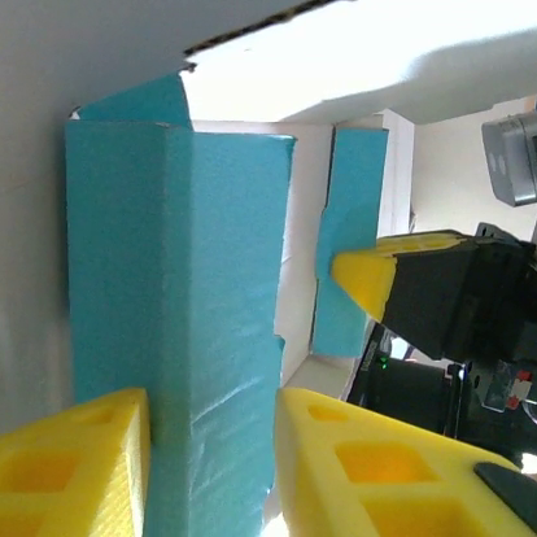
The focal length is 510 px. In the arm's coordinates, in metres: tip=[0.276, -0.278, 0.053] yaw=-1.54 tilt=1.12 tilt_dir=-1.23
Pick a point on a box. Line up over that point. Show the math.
Box: at (173, 247)
Where the gripper would land: (200, 411)
Error right in the image ~ -0.005 m
Error up in the image ~ 0.032 m
Image right, in the arm's axes = (cos(yaw), sin(yaw)) = (cos(-1.54), sin(-1.54)) = (0.031, -1.000)
Image up, in the arm's axes = (-sin(yaw), cos(yaw)) = (1.000, 0.031)
Move = error right * image right + error up * image up = -0.005 * (0.031, -1.000) + 0.032 * (1.000, 0.031) = (0.032, 0.006) m
Target = tip + move = (0.276, -0.278) + (0.032, 0.006) = (0.308, -0.272) m
Length of the move = sqrt(0.032**2 + 0.006**2) = 0.033 m
Lined up before the move (within 0.02 m)? 0.033 >= 0.02, so no
